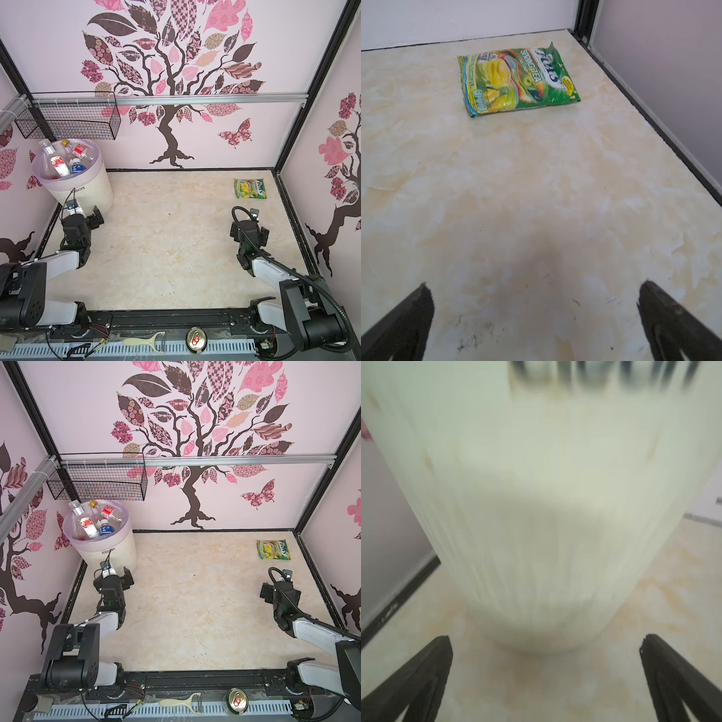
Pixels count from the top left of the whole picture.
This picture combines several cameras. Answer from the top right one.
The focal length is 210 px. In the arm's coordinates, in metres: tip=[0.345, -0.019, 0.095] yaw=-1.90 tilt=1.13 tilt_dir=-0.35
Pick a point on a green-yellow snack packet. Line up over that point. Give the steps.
Green-yellow snack packet: pixel (518, 80)
Spot straight below the gripper: (529, 318)
Offset right in the image ≈ -0.017 m
Offset up in the image ≈ 0.248 m
Image right, in the arm's axes = (cos(yaw), sin(yaw)) = (cos(-1.90), sin(-1.90)) = (-0.323, -0.946)
Image up, in the arm's axes = (-sin(yaw), cos(yaw)) = (0.946, -0.323)
Move = offset right × image right + offset up × image up = -0.017 × (-0.323, -0.946) + 0.248 × (0.946, -0.323) = (0.240, -0.064) m
Goal = tip + move = (0.345, -0.019) + (0.240, -0.064) = (0.585, -0.083) m
Distance to move = √(0.240² + (-0.064)²) = 0.248 m
Lined up before the move (within 0.02 m)? 0.248 ≥ 0.02, so no
